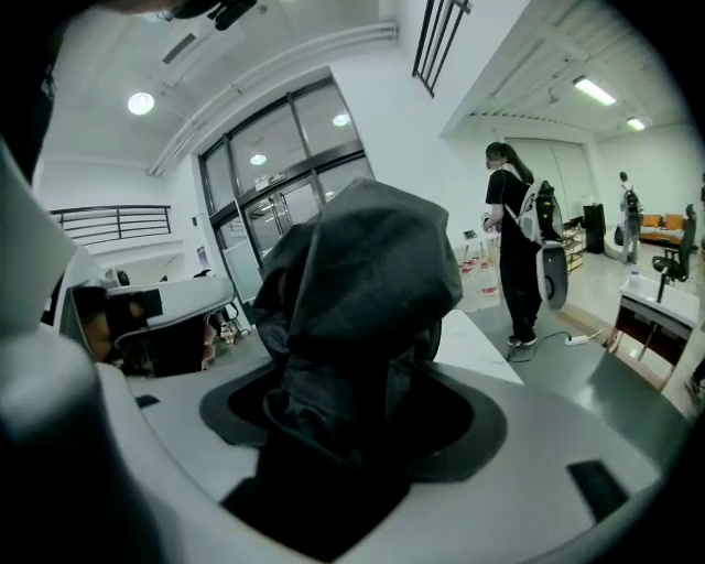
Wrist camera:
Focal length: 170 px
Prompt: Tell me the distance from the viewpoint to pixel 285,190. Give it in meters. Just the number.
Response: 2.69

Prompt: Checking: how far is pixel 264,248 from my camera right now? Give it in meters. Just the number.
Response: 3.03

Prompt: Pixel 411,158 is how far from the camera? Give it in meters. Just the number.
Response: 2.06

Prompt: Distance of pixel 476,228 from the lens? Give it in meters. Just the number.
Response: 2.16

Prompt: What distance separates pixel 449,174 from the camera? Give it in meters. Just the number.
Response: 2.03

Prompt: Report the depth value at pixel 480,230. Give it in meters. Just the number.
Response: 2.14

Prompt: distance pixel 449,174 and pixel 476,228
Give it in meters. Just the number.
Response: 0.91

